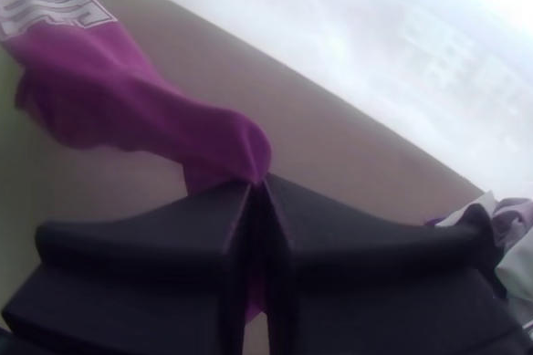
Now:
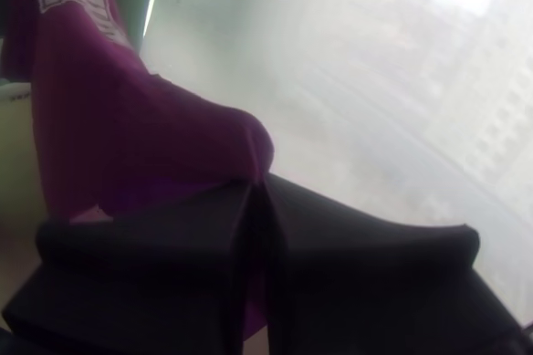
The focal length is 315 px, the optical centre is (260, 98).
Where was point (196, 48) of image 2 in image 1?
out of view
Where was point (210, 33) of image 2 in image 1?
out of view
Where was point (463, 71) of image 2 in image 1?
out of view
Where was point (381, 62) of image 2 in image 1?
out of view
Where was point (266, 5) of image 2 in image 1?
out of view
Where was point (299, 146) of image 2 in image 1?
out of view
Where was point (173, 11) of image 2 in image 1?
out of view
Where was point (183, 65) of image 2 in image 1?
out of view
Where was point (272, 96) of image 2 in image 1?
out of view
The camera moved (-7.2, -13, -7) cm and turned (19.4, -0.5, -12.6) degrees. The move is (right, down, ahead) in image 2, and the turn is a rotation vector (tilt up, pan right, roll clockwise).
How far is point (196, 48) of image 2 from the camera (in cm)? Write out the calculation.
Same point in image 1: out of view, so can't triangulate
Depth ≈ 96.7 cm
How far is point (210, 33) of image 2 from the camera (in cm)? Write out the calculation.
Same point in image 1: out of view, so can't triangulate
Depth ≈ 91.0 cm
